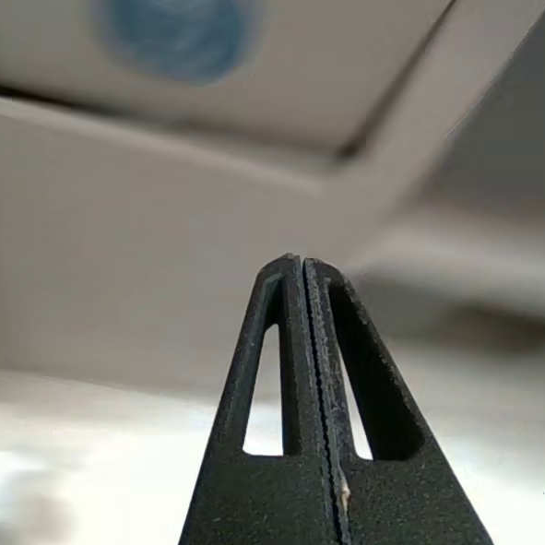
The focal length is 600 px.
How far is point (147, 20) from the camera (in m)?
0.382
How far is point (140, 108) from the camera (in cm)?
44.8
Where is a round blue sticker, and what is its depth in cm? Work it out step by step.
Position in the image: (176, 10)
Edge pixels: (106, 23), (248, 23)
Size in pixels = 248 - 106 = 142 px
True size ~ 9.2 cm
Depth = focal length * true size / size in pixels = 600 * 9.2 / 142 = 38.9 cm
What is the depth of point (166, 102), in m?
0.442
